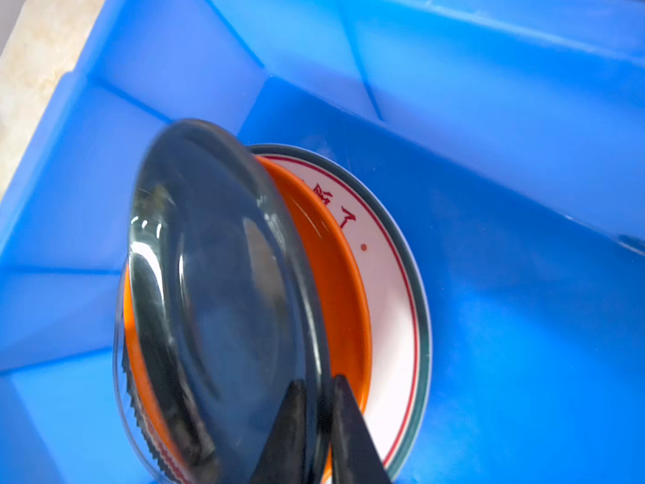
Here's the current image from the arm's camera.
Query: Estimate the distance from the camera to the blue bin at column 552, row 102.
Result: 8.0 centimeters
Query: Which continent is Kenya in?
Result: Africa
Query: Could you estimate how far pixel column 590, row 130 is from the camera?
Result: 8.2 centimeters
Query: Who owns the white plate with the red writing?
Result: I can't tell from the photo who owns it.
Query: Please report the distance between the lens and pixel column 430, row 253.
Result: 15.7 centimeters
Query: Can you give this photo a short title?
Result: Gripper Holding a Dark Dish
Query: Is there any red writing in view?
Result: Yes, there is.
